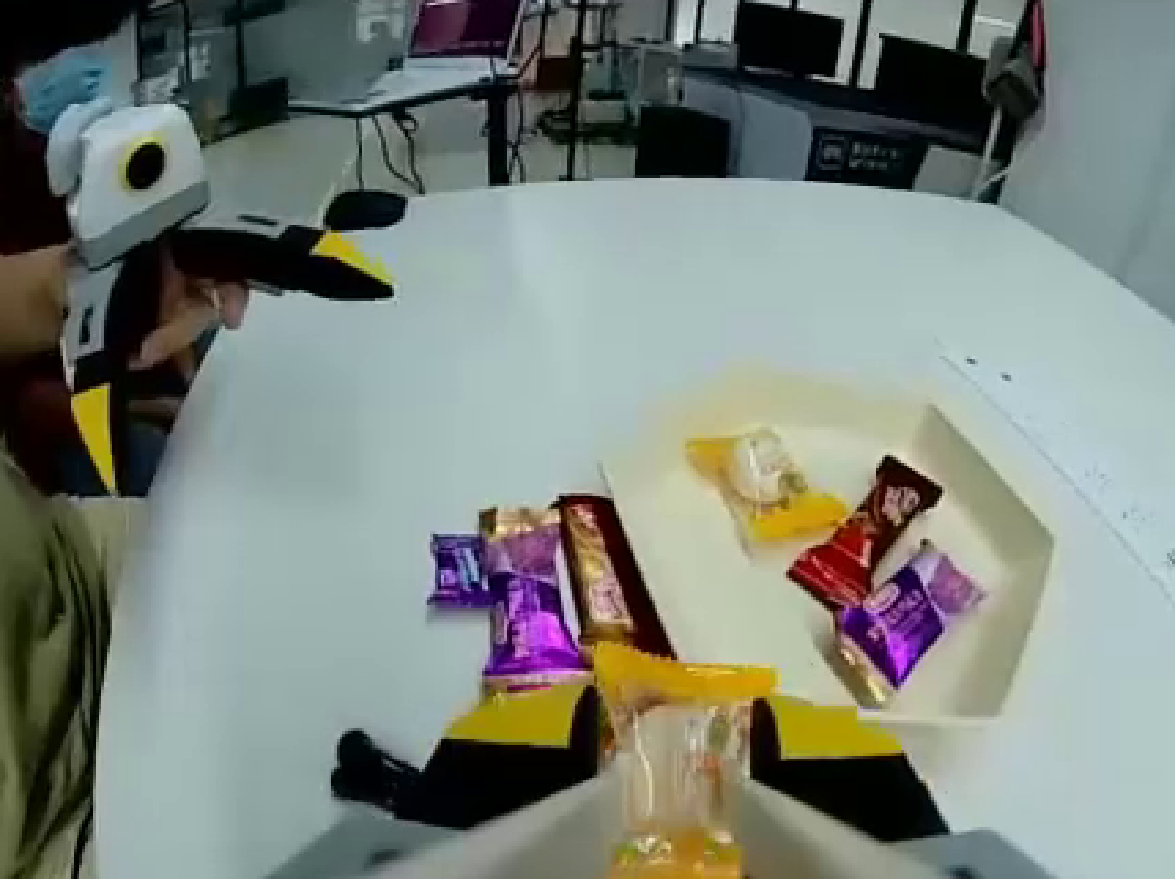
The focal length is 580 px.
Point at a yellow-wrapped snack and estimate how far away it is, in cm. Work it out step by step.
Pixel: (751, 466)
Edge pixels: (715, 439), (804, 532)
Size in the image = sqrt((804 - 715)^2 + (532 - 439)^2) = 129 px
True size ≈ 6.4 cm
Depth = focal length * true size / size in the image = 580 * 6.4 / 129 = 28.8 cm
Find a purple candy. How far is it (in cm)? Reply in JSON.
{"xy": [907, 612], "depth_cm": 21.4}
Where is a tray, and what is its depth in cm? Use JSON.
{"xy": [732, 606], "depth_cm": 23.3}
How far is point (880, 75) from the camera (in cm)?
302.3
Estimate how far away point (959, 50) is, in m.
2.62
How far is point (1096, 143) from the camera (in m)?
1.61
